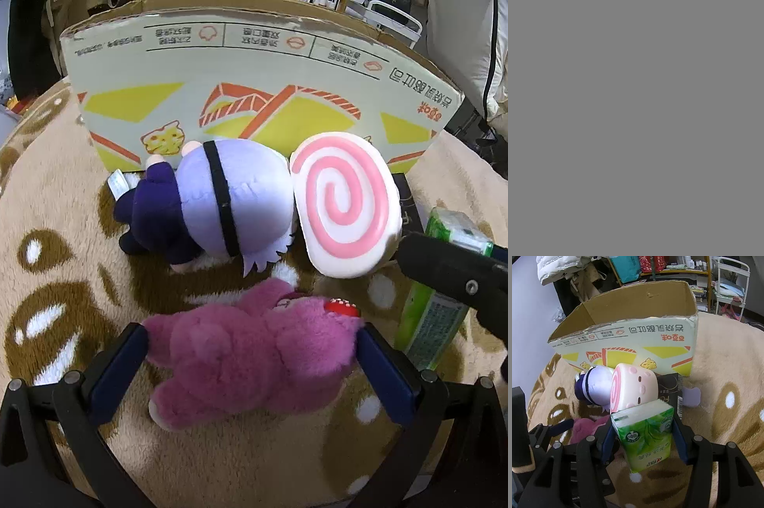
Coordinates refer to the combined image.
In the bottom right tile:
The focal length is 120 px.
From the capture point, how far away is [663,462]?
0.14 metres

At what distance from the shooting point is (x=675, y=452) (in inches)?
5.61

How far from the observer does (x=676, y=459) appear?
5.42 inches

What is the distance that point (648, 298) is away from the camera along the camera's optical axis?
7.89 inches

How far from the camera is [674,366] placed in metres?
0.17

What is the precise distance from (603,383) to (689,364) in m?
0.13

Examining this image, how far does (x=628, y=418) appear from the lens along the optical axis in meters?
0.09

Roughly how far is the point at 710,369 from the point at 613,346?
6.32 inches

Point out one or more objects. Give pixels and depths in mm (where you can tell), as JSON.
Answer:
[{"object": "black flat box", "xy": [668, 387], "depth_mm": 155}, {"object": "white rack", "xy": [731, 285]}, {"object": "green tissue pack", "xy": [646, 430], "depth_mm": 91}]

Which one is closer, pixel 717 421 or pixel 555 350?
pixel 717 421

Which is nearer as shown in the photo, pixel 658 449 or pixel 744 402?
pixel 658 449

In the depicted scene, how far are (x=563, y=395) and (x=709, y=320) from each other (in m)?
0.41

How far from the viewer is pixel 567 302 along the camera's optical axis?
68.0 cm

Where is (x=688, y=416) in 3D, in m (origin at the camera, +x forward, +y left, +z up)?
(0.159, -0.073, -0.051)

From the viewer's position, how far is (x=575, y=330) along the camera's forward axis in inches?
9.03

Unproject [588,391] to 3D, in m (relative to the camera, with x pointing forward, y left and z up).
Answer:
(0.178, 0.079, -0.015)

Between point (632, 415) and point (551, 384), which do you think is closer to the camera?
point (632, 415)

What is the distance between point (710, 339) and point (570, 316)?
0.31m
